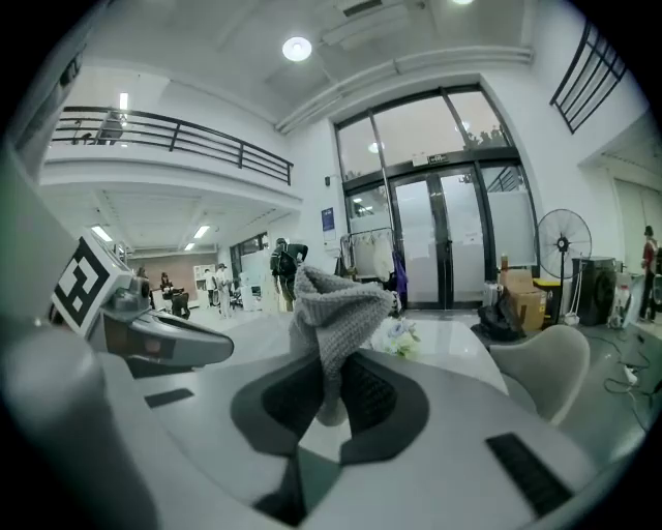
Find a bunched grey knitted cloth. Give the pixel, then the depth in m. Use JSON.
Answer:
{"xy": [336, 305], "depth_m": 0.087}

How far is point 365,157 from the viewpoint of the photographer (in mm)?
2828

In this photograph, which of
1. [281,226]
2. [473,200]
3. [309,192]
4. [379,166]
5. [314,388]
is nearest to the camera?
[314,388]

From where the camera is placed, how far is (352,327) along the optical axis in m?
0.083

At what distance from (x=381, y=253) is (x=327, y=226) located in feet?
4.041

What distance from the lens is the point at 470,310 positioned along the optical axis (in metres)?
2.148

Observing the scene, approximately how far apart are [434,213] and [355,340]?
3028 mm

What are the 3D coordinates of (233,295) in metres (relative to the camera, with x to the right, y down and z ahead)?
(-3.259, 0.867, 4.503)

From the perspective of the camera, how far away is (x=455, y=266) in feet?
7.411

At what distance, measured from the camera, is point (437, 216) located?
2346mm

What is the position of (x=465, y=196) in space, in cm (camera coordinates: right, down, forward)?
(221.6, -122.2, 203.1)

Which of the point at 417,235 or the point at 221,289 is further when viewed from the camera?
the point at 221,289

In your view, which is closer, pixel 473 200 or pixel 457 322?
pixel 457 322

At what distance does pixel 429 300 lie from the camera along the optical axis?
8.363 ft

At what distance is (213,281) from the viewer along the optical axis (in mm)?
4001

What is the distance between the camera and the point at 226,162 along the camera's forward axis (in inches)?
80.74

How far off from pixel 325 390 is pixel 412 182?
3.224m

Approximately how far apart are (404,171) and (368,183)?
0.736 metres
